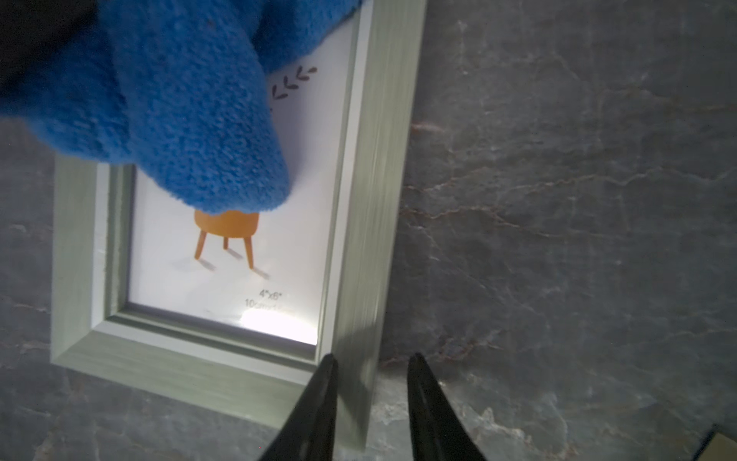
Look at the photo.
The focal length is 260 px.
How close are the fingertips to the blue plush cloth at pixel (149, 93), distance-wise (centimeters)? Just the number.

10.8

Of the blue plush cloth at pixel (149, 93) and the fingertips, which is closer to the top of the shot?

the blue plush cloth at pixel (149, 93)

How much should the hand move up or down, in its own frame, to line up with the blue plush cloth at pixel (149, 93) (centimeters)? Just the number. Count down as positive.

-8.7

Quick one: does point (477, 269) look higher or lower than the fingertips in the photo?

higher

